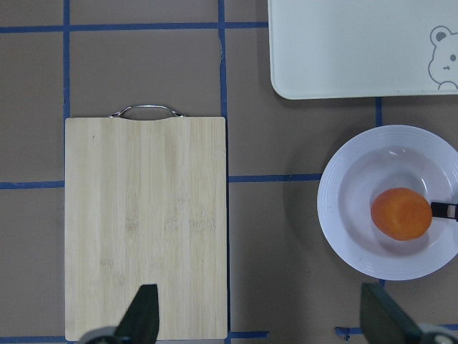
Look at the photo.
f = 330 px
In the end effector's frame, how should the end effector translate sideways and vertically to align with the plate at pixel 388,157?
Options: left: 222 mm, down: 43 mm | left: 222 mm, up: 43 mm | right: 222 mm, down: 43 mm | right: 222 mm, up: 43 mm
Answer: right: 222 mm, up: 43 mm
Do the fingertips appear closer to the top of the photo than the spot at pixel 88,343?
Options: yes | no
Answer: yes
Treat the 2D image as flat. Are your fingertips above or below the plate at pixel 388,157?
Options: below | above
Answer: below
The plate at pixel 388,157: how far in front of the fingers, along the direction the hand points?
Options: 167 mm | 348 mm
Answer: 348 mm
